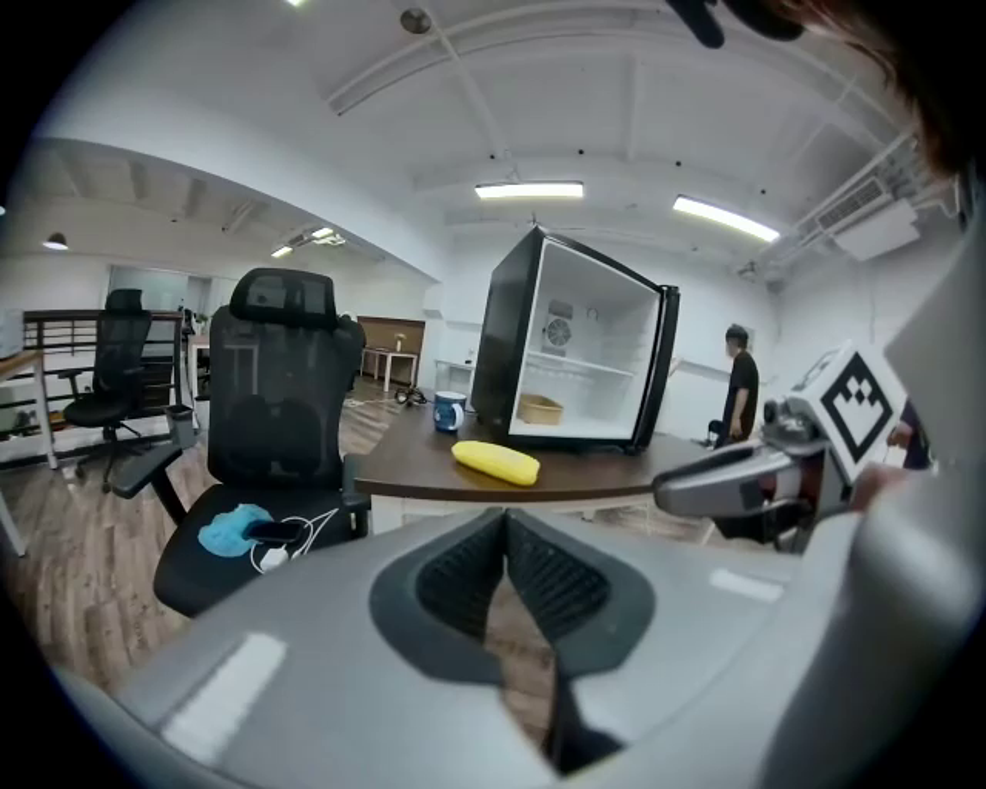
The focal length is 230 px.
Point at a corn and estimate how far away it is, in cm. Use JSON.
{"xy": [495, 459], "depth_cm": 38.5}
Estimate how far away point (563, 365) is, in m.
0.738
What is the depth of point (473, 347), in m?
3.630
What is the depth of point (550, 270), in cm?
55.5
